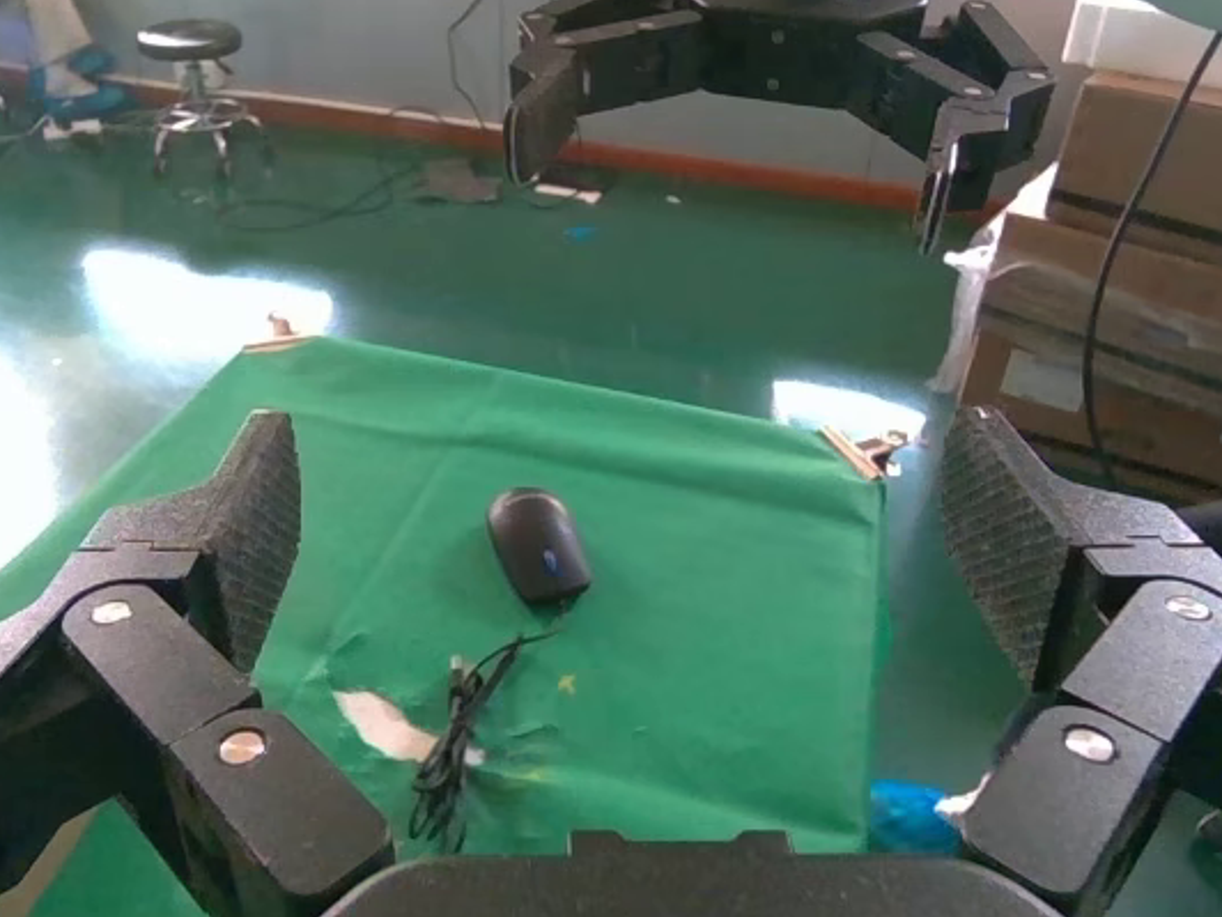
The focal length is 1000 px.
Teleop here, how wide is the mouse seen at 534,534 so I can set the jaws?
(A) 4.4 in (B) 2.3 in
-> B
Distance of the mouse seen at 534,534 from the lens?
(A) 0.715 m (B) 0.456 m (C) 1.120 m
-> A
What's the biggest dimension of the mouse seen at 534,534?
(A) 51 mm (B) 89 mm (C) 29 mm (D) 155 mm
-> B
